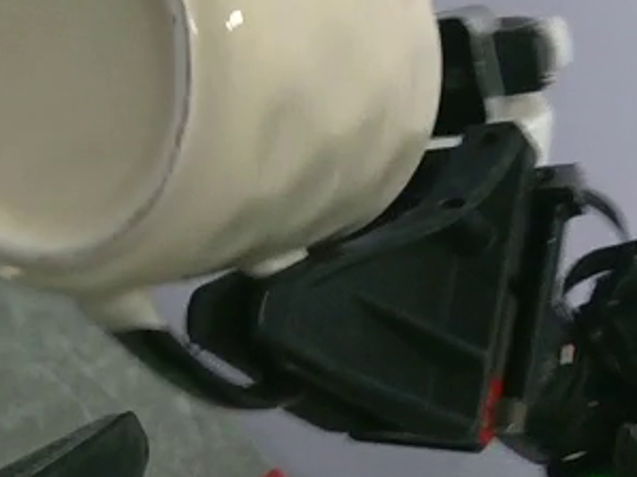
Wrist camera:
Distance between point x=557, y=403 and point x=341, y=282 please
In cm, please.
~13.4 cm
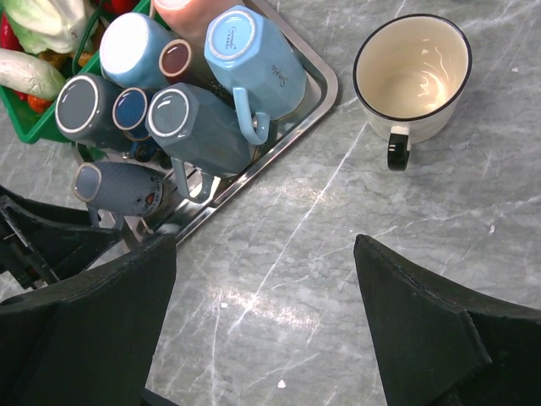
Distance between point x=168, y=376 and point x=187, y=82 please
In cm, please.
~35.2 cm
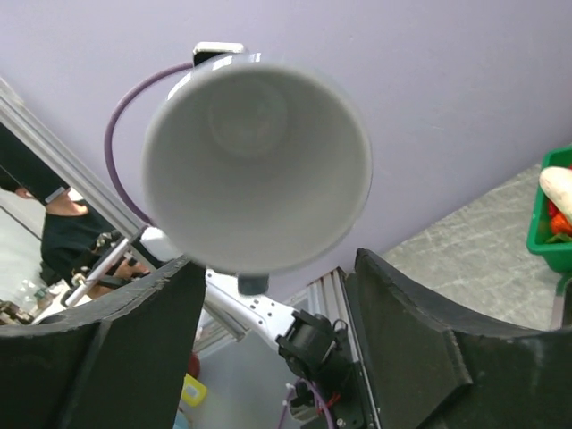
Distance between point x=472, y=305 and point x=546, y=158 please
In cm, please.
~29.6 cm
